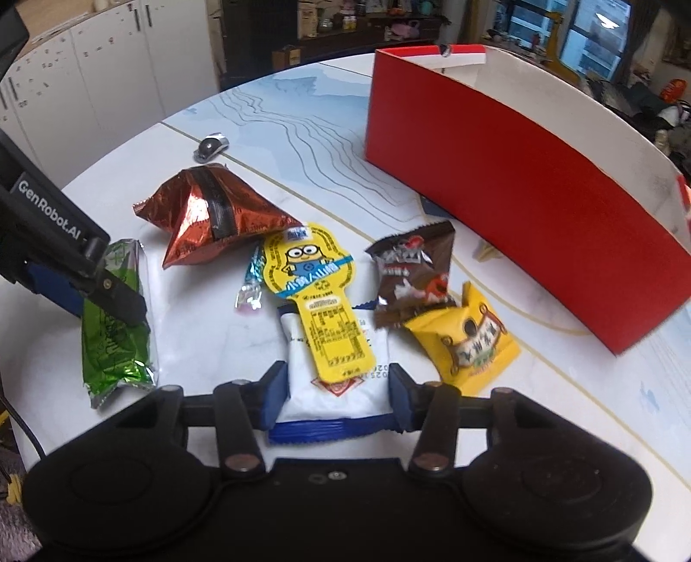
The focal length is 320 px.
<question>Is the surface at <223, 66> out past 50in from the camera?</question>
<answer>Yes</answer>
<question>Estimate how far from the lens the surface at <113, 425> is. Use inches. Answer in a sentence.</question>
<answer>Seen from the camera, the surface at <113, 425> lies at a depth of 2.4in.</answer>
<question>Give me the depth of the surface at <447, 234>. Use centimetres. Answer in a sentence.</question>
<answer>Looking through the camera, the surface at <447, 234> is about 17.0cm away.</answer>
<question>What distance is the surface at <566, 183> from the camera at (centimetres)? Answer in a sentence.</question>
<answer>In this image, the depth of the surface at <566, 183> is roughly 14.8cm.</answer>
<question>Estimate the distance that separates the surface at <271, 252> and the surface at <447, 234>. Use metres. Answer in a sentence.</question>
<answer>The straight-line distance between the surface at <271, 252> and the surface at <447, 234> is 0.106m.</answer>
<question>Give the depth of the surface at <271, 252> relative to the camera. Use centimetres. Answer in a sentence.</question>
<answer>Along the camera's viewing axis, the surface at <271, 252> is 19.5cm out.</answer>
